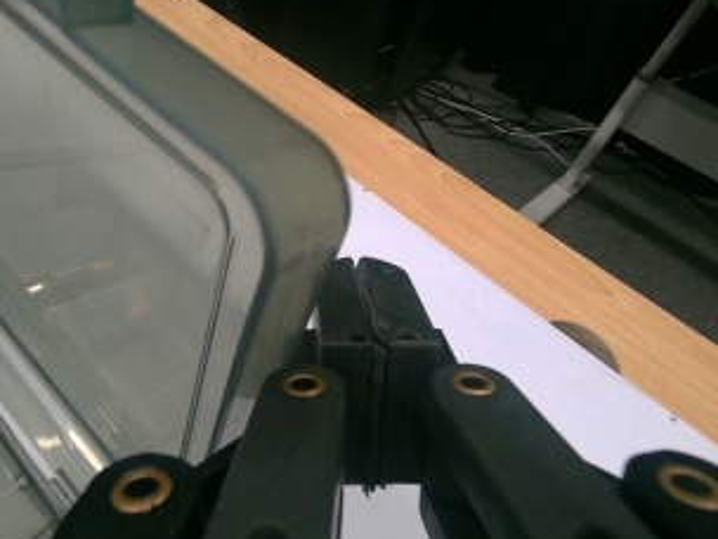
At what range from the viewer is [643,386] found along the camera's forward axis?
11.77 inches

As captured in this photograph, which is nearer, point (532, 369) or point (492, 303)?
point (532, 369)

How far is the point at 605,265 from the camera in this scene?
1.425 metres

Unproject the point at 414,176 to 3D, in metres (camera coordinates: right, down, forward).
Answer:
(0.039, -0.067, 0.373)

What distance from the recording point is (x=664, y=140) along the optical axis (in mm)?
1399

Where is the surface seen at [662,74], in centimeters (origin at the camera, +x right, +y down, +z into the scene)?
(78.7, -50.9, 141.1)

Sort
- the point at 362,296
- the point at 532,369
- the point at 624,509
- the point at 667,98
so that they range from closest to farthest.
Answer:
the point at 624,509
the point at 362,296
the point at 532,369
the point at 667,98

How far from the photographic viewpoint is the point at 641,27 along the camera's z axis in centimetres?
162.8

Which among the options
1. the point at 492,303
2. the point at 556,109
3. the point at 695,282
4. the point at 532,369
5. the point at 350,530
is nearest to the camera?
the point at 350,530

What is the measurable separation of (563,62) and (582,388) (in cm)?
179.0

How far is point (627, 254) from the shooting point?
1.485 meters

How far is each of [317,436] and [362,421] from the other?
0.067 feet

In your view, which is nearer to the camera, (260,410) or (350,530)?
(260,410)

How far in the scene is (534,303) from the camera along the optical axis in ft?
1.047

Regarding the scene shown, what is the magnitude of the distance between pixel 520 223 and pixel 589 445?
0.557 ft

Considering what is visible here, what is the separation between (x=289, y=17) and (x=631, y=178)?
1.204 m

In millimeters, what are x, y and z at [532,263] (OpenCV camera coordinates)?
(111, -4, 344)

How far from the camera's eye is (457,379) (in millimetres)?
73

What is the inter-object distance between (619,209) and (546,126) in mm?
396

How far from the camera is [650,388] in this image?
0.299 m

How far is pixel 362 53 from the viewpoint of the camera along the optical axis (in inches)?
55.44

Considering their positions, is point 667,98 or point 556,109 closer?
point 667,98

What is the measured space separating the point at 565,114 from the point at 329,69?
905 mm
